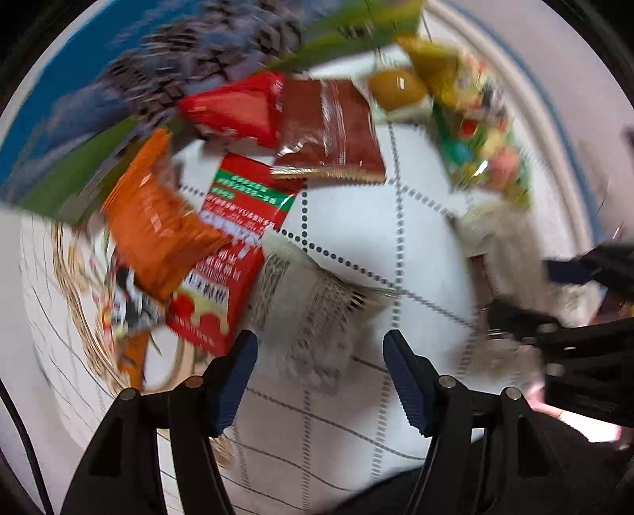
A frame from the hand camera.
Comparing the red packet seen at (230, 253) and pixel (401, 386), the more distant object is the red packet seen at (230, 253).
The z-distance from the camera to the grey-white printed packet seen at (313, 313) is 15.0 centimeters.
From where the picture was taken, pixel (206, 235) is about 14.8 centimeters away.
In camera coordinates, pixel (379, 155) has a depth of 14.5 centimeters.
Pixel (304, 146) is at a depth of 14.0 centimeters.
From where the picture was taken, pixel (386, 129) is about 15.2 centimeters away.
